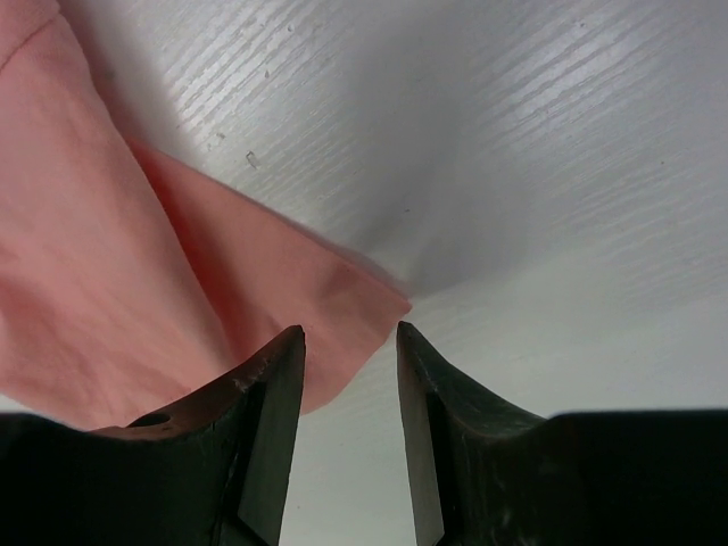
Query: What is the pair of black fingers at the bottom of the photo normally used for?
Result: They are used for gripping and picking things up.
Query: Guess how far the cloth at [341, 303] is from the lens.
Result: Around 6.3 in.
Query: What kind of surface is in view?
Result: A smooth, pale grey-white surface
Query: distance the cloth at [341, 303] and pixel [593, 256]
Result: Straight line: 3.3 in.
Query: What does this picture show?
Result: A piece of pinkish-red fabric lies partly folded on a pale surface, with two black gripper fingers near its corner.
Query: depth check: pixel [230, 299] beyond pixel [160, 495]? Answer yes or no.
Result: Yes.
